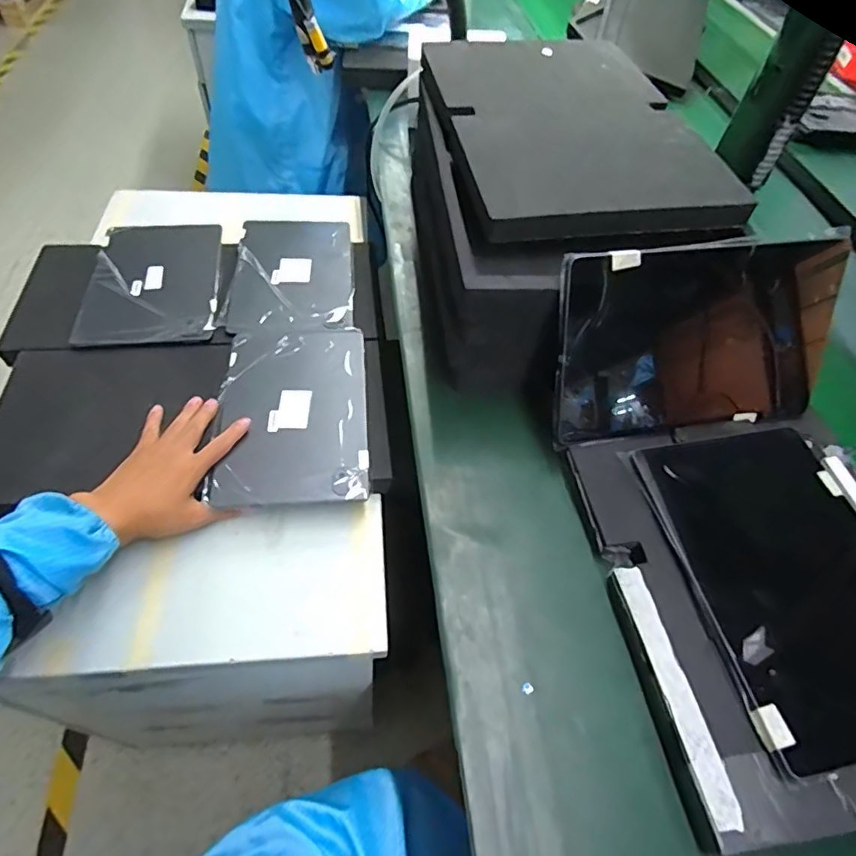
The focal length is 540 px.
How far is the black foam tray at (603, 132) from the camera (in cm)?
59.3
